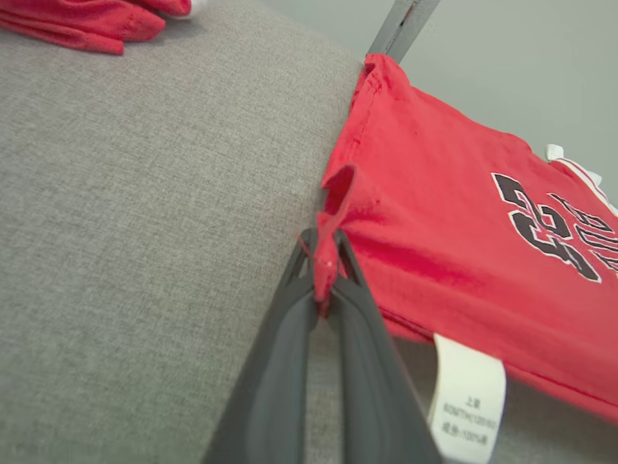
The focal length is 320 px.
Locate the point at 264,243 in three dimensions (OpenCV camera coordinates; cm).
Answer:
(-2.0, 0.5, 14.6)

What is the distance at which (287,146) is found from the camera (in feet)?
0.611

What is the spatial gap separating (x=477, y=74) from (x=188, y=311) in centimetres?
78.2

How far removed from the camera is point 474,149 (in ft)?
0.931

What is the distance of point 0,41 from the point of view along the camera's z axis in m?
0.150

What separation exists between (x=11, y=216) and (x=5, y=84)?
0.246 ft

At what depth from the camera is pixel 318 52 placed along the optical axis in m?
0.292

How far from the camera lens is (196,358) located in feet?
0.373

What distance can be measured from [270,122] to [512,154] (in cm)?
26.7

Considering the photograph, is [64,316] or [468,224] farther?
[468,224]

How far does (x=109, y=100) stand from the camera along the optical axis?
6.11 inches

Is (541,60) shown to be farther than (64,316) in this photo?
Yes

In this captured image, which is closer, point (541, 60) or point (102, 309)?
point (102, 309)

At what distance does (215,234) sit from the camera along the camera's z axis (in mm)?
139

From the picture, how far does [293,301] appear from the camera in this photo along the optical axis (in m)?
0.076

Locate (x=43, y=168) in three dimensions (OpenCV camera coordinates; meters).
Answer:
(-0.108, -0.026, 0.125)

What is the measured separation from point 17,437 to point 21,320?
0.034 m

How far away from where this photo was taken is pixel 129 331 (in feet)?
0.360

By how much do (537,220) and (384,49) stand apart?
0.550 m

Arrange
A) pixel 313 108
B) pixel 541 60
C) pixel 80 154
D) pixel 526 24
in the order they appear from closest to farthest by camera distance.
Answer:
pixel 80 154 < pixel 313 108 < pixel 526 24 < pixel 541 60

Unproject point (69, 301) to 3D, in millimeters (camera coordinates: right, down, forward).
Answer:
(-82, 24, 107)

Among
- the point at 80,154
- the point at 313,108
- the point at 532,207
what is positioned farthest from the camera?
the point at 532,207

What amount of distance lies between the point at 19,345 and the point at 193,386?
0.055 meters
